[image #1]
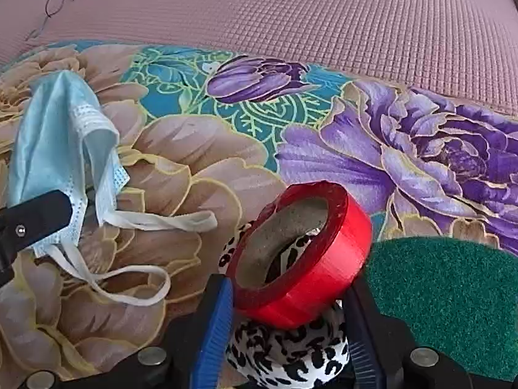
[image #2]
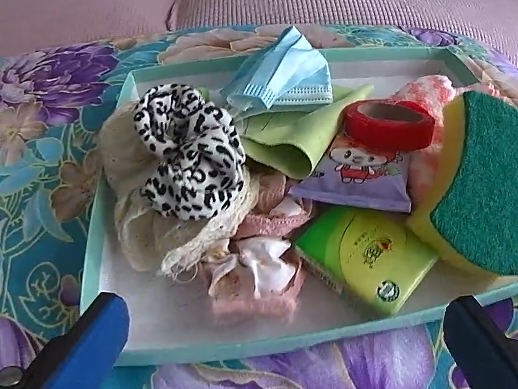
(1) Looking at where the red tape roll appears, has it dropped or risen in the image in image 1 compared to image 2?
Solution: dropped
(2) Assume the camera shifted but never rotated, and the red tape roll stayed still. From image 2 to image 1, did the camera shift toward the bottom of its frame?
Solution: no
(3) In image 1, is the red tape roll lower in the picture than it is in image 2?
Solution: yes
